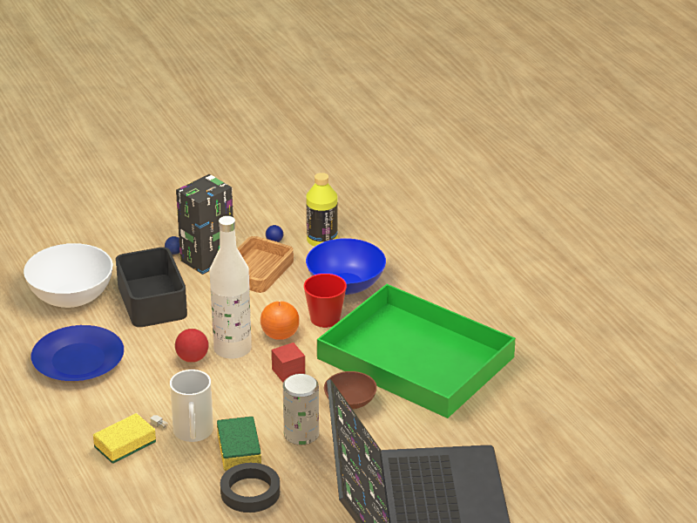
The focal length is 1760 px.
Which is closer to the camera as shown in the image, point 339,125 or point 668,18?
point 339,125

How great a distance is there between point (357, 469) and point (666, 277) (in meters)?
1.00

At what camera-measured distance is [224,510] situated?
122.96 inches

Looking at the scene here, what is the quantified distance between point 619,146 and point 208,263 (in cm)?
107.3

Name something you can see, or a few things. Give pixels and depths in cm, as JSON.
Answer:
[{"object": "plate", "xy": [77, 352], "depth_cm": 349.6}, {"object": "cup", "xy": [325, 299], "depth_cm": 351.8}]

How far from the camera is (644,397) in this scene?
11.119 feet

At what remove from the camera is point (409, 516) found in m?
3.09

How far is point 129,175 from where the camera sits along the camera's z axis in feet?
13.31

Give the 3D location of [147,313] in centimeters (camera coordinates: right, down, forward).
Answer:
(-40.5, 10.5, 355.8)

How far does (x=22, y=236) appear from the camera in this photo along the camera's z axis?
3.85 m

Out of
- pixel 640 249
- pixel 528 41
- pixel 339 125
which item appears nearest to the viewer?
pixel 640 249

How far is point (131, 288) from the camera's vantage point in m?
3.68

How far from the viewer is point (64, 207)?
394.3 centimetres

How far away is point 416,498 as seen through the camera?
3.13 metres

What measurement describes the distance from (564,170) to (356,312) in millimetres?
784

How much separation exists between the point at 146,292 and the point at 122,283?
0.07 meters

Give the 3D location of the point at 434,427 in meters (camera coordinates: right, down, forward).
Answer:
(0.161, 0.312, 3.313)

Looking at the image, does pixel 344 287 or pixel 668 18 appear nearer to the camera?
pixel 344 287
